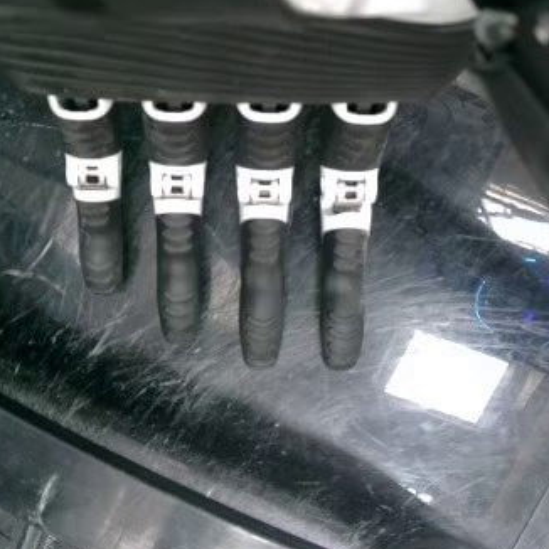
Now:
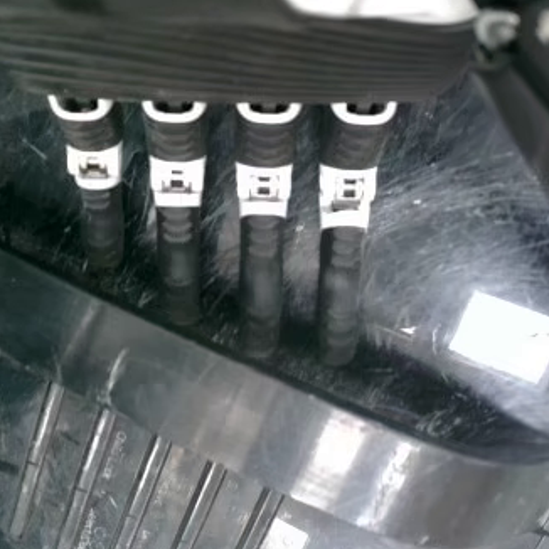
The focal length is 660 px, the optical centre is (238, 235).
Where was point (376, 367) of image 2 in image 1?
[303, 481]
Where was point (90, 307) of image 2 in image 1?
[21, 429]
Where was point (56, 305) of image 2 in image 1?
out of view
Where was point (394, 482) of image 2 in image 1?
out of view
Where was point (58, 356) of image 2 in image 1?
out of view
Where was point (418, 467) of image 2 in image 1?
out of view
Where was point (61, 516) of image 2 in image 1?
out of view
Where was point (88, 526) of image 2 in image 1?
out of view
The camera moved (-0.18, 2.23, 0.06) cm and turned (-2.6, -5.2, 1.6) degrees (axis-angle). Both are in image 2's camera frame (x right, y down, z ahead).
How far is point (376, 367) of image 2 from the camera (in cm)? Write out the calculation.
Same point in image 1: (303, 481)
Lens distortion: too large to triangulate
Depth ≈ 16.4 cm
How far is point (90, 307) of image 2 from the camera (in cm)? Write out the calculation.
Same point in image 1: (21, 429)
Lens distortion: too large to triangulate
Depth ≈ 14.1 cm
